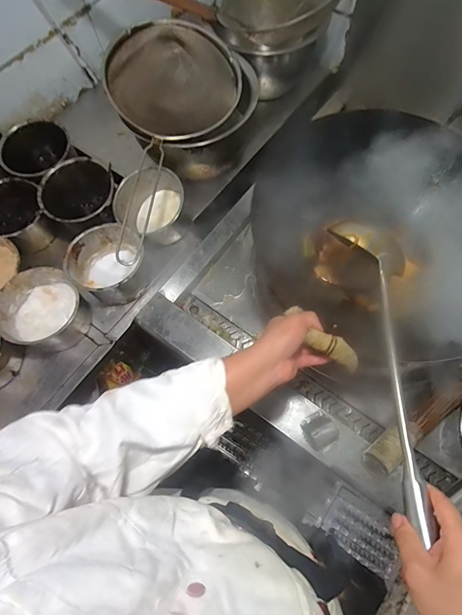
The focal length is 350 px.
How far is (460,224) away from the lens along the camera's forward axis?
0.506 metres

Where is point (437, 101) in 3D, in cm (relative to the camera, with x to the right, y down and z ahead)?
(61.9, -61.4, 102.8)

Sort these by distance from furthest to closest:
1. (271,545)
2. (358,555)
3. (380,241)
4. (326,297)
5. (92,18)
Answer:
1. (358,555)
2. (92,18)
3. (326,297)
4. (380,241)
5. (271,545)

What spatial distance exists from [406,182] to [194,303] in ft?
1.541

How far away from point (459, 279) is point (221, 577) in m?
0.508

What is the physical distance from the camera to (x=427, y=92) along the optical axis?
102.6 centimetres

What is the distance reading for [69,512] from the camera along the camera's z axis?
0.258m

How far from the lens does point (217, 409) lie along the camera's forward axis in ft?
1.248

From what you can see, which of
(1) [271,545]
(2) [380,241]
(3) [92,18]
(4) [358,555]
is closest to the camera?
(1) [271,545]

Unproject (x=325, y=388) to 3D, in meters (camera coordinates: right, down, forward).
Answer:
(0.197, 0.169, 0.697)

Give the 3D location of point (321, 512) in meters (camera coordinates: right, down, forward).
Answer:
(0.350, 0.792, 1.275)

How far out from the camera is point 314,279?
2.263ft

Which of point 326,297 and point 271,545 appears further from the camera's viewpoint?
point 326,297

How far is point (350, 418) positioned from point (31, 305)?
27.08 inches

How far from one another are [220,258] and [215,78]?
392 mm

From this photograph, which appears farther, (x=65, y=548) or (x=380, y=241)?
(x=380, y=241)

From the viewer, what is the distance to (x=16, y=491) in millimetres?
254

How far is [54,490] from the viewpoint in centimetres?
27.2

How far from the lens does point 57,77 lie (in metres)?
0.972

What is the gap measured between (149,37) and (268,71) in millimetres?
276

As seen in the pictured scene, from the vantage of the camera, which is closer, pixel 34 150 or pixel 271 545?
pixel 271 545

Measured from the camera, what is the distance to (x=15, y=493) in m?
0.252

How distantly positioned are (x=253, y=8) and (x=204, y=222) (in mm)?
556
